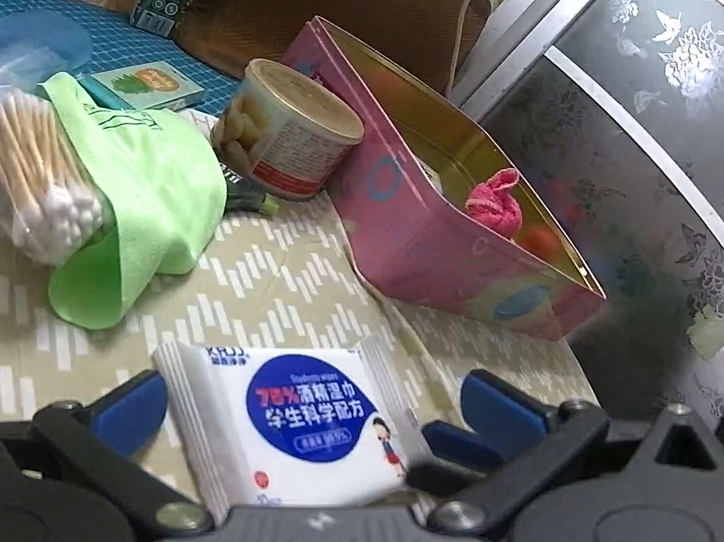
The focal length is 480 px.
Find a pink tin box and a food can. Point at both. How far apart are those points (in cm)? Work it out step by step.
Pink tin box: at (436, 216), depth ≈ 24.9 cm
Food can: at (290, 127), depth ≈ 25.6 cm
Difference across the image ≈ 9.3 cm
Depth difference = 25.6 − 24.9 = 0.7 cm
Distance = √(difference across the image² + depth difference²) = √(9.3² + 0.7²) = 9.3 cm
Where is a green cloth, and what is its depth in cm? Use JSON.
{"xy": [144, 203], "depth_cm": 15.8}
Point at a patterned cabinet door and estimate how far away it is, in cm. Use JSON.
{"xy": [690, 115], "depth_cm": 46.7}
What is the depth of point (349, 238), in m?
0.294
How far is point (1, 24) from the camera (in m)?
0.165
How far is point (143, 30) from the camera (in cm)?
36.9
